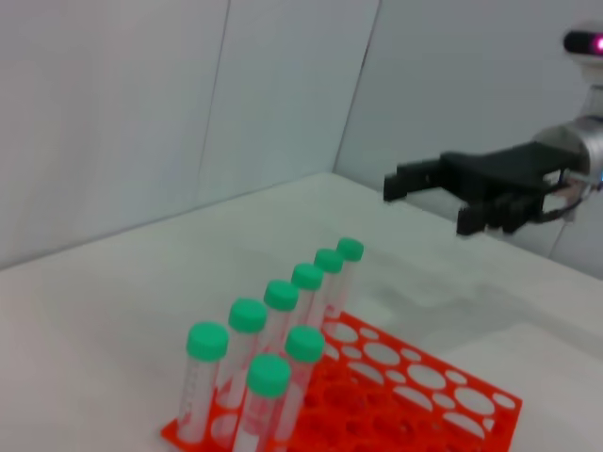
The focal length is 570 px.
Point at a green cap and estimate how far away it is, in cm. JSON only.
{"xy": [268, 376], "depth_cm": 27.3}
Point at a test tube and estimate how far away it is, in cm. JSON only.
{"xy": [208, 336], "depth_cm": 28.7}
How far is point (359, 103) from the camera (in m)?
0.995
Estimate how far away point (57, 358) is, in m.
0.421
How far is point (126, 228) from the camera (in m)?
0.628
